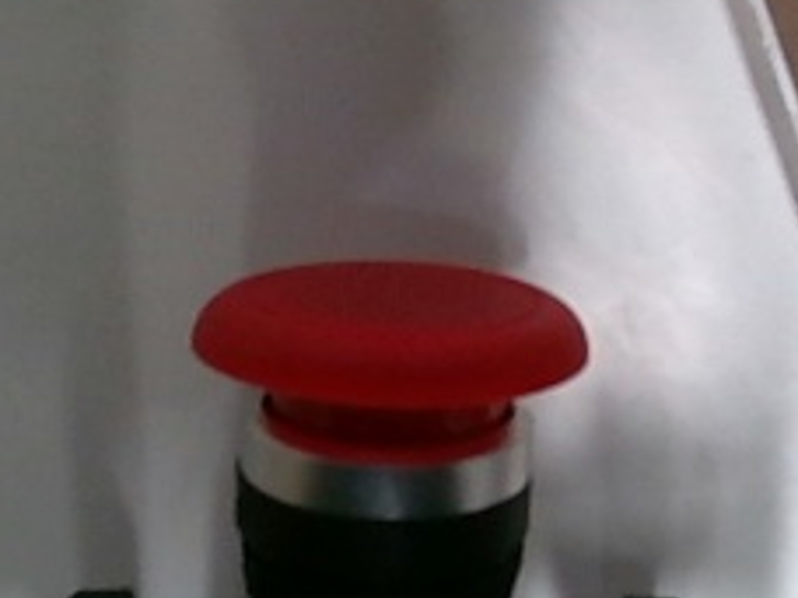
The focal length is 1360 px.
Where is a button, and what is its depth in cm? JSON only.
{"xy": [390, 330], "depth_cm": 13.2}
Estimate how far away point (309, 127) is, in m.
0.154
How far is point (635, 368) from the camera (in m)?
0.160
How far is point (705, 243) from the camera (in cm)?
16.0
